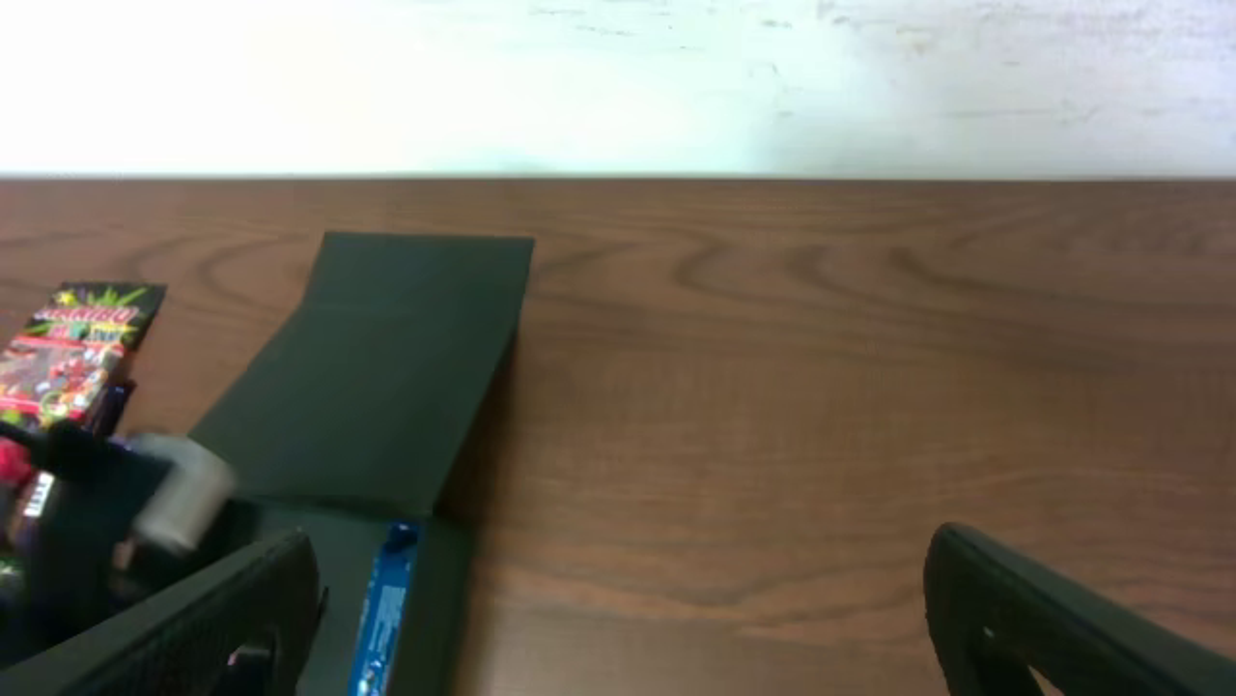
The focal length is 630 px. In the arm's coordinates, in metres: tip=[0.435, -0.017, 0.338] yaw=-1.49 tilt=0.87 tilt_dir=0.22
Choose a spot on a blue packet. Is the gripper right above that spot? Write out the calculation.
Blue packet: pixel (396, 557)
Where the gripper would land: (695, 620)
Error right in the picture ~ -0.191 m
Error up in the picture ~ 0.036 m
Picture right, in the arm's axes = (cos(yaw), sin(yaw)) = (cos(-1.49), sin(-1.49)) = (0.081, -0.997)
Picture up, in the arm's axes = (-sin(yaw), cos(yaw)) = (0.997, 0.081)
Move = error right * picture right + error up * picture up = -0.191 * (0.081, -0.997) + 0.036 * (0.997, 0.081) = (0.020, 0.193) m
New position = tip + move = (0.435, -0.017) + (0.020, 0.193) = (0.455, 0.176) m
Length of the move = sqrt(0.020**2 + 0.193**2) = 0.194 m
Lined up (within 0.02 m)? 0.194 >= 0.02, so no
